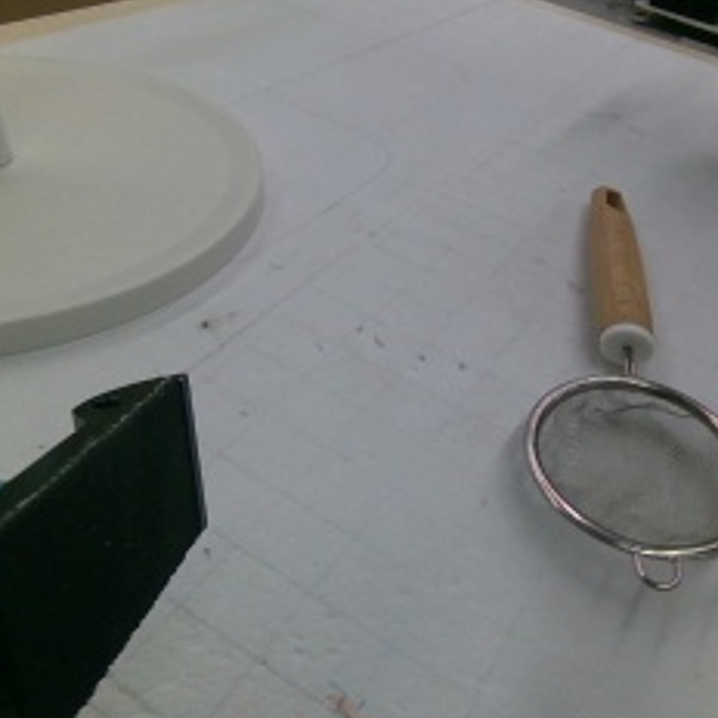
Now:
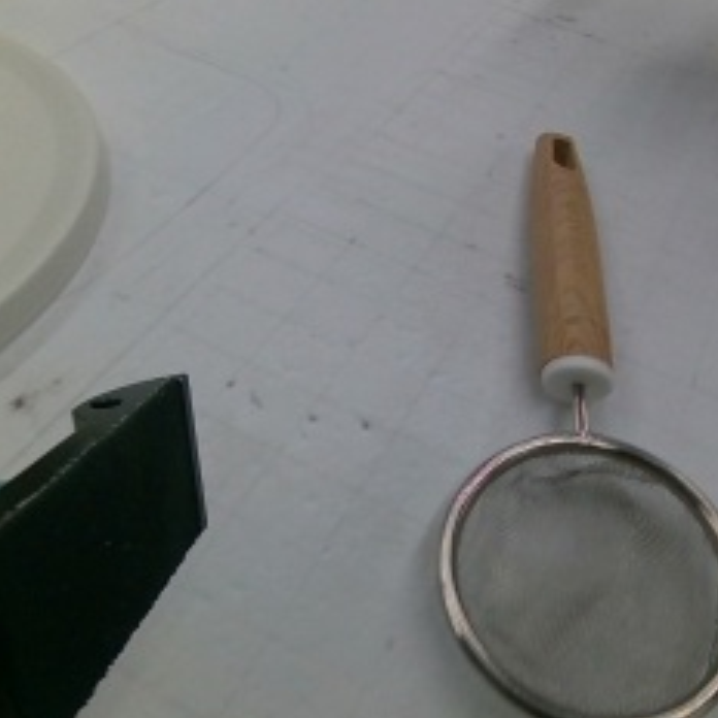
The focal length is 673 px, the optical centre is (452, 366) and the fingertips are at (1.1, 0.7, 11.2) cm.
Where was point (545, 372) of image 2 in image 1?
[602, 336]
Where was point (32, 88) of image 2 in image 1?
[211, 125]
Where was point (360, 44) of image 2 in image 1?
[451, 120]
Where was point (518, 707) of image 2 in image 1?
[587, 533]
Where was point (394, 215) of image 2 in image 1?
[480, 234]
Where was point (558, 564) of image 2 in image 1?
[611, 468]
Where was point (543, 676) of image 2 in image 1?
[605, 524]
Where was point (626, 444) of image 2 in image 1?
[665, 387]
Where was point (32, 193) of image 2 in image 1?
[213, 192]
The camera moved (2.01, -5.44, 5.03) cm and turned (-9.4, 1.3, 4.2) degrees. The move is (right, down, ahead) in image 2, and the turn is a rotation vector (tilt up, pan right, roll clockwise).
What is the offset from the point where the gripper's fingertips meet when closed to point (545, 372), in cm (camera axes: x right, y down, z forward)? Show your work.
Match in image 1: (602, 336)
Lens distortion: small
With the camera's turn undone = (602, 336) rotated by (9.4, -1.3, -4.2) degrees = (582, 213)
Parallax in y = 213 - 372 = -159 px
Pixels from centre = 213 - 366 = -153 px
Depth = (focal length * move down - pixels from centre * move ahead) / parallax = (673 * (-5.44) - (-153) * 5.03) / (-159) = (-3661.12 - (-769.59)) / (-159) = -2891.53 / (-159) = 18.2 cm
Right of the camera = (x - centre x) * depth / focal length = (545 - 452) * 18.2 / 673 = 2.5 cm
Down from the camera = (y - centre y) * depth / focal length = (372 - 366) * 18.2 / 673 = 0.2 cm
Offset = (right, down, depth) - fingertips = (2.5, 0.2, 18.2) - (1.1, 0.7, 11.2) = (1.4, -0.5, 7.0) cm
If I closed now, would that point be between the fingertips? no
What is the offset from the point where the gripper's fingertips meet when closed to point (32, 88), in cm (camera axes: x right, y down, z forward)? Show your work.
Match in image 1: (211, 125)
Lens distortion: small
With the camera's turn undone = (211, 125) rotated by (9.4, -1.3, -4.2) degrees = (152, 10)
Parallax in x = 152 - 32 = 120 px
Pixels from centre = 152 - 452 = -300 px
Depth = (focal length * move right - pixels from centre * move ahead) / parallax = (673 * 2.01 - (-300) * 5.03) / 120 = (1352.73 - (-1509)) / 120 = 2861.73 / 120 = 23.8 cm
Right of the camera ~ -15.0 cm
Down from the camera ~ -10.0 cm
Offset = (right, down, depth) - fingertips = (-15.0, -10.0, 23.8) - (1.1, 0.7, 11.2) = (-16.1, -10.7, 12.6) cm
If I closed now, would that point be between the fingertips? no
